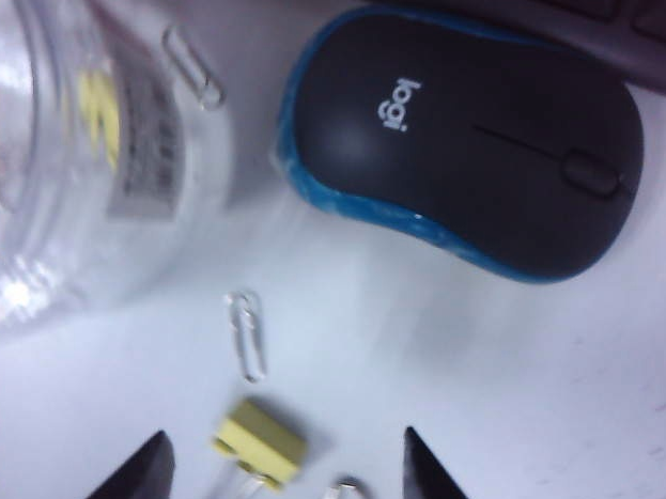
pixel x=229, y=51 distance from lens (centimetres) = 14.9
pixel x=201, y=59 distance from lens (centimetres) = 15.0
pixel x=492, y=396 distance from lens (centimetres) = 14.6
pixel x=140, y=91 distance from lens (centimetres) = 11.8
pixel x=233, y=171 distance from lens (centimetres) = 15.1
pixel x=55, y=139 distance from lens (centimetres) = 9.0
